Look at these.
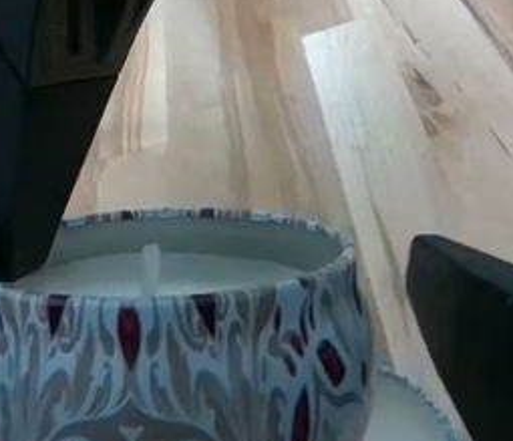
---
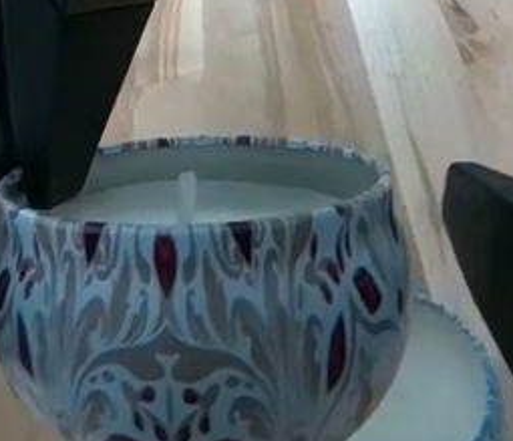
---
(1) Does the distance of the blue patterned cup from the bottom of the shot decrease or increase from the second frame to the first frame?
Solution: Decrease.
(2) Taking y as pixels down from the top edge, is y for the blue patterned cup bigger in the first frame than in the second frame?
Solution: Yes.
